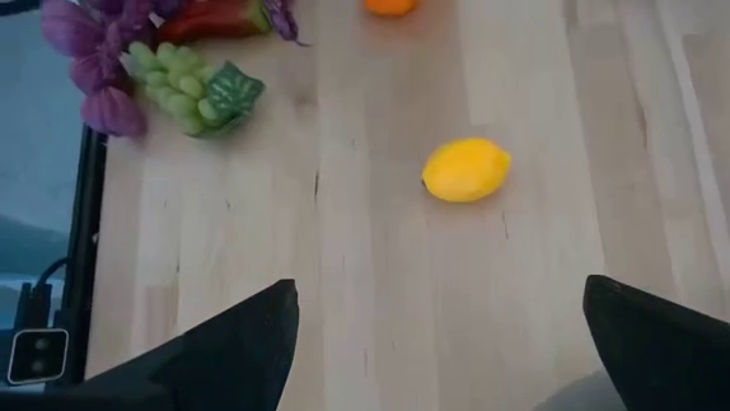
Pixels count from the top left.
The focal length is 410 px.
Distance from the fingertips to the lemon at pixel column 467, row 172: 9 inches.
